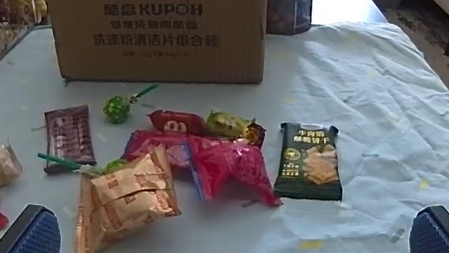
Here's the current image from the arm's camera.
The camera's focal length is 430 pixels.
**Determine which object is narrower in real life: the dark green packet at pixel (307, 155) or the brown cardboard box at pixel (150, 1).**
dark green packet

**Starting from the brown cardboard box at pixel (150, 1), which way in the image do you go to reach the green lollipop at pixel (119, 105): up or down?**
down

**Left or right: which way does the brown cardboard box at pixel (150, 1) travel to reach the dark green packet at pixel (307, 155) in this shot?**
right

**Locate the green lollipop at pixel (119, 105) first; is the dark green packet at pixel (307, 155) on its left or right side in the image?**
right

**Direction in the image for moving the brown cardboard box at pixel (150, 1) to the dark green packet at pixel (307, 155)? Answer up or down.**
down

